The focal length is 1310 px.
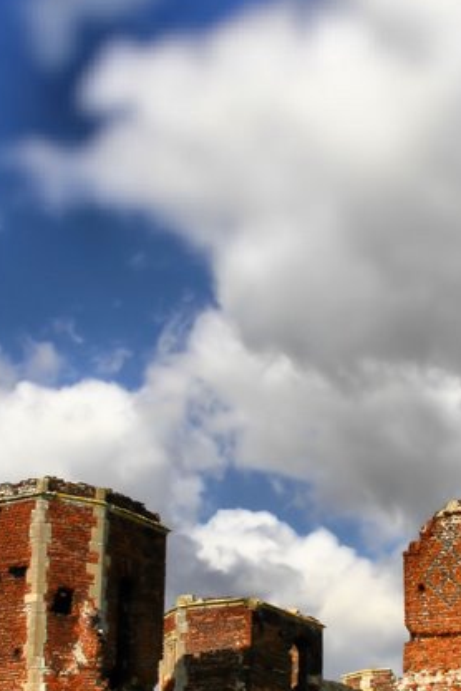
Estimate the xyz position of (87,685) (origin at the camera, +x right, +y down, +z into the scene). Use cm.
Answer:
(-243, 579, 2206)

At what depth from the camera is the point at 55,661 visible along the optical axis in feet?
73.0

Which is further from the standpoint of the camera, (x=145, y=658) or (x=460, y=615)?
(x=145, y=658)

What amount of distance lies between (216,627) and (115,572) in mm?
5761

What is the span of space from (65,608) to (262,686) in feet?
23.1

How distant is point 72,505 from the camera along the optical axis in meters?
23.4

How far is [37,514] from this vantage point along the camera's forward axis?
23.1 metres

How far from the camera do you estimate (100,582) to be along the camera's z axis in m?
23.0

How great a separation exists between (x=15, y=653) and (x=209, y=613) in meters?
7.16

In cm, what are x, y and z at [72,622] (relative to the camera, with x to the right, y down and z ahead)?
(-274, 482, 2260)

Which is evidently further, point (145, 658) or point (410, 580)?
point (145, 658)

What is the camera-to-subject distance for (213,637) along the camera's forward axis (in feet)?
93.8

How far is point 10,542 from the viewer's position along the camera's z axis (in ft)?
76.1

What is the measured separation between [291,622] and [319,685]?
1664 millimetres

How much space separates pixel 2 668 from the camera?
22.5 metres

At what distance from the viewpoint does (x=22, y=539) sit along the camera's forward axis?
75.7 feet

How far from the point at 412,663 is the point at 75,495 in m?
7.03

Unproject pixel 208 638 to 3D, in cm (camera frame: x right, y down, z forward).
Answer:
(-50, 651, 2863)

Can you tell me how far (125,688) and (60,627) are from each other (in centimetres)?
175

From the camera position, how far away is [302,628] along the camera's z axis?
30017 millimetres
